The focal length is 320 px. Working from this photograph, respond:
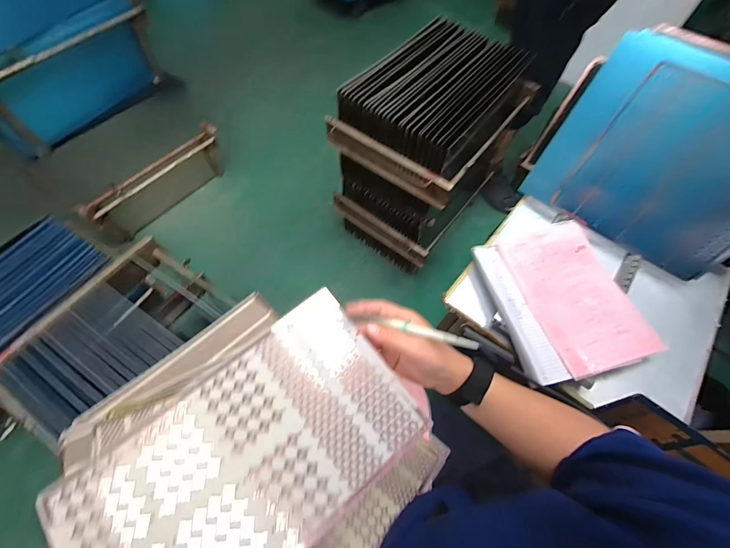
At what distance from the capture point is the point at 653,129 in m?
0.607

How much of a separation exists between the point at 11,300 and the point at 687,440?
1439 mm

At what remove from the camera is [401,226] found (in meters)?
1.046

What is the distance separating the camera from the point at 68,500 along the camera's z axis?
285 millimetres

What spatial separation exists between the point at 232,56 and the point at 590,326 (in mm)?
2101

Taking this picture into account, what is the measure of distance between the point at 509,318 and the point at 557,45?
1.076 m

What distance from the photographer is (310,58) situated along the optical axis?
1881mm

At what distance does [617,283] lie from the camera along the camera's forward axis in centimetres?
69.3

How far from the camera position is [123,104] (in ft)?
3.381

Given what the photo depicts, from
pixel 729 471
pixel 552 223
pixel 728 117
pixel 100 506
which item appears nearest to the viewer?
pixel 100 506

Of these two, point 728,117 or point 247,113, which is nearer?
point 728,117

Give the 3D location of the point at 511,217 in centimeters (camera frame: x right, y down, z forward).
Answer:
(35.8, -13.8, 77.4)

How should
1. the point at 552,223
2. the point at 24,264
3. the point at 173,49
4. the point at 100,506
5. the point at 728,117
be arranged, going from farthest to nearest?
the point at 173,49 → the point at 24,264 → the point at 552,223 → the point at 728,117 → the point at 100,506

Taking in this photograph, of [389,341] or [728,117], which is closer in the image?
[389,341]

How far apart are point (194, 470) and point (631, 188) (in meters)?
0.907

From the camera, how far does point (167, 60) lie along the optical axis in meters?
1.748

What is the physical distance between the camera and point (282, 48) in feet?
5.977

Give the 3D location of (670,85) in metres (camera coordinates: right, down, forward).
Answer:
(0.545, -0.335, 0.567)

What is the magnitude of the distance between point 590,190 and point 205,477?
879 millimetres

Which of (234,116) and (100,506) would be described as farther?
(234,116)

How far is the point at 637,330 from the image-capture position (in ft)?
1.932

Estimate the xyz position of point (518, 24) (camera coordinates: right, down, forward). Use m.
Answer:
(0.457, -0.745, 0.949)

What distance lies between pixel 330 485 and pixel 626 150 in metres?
0.806
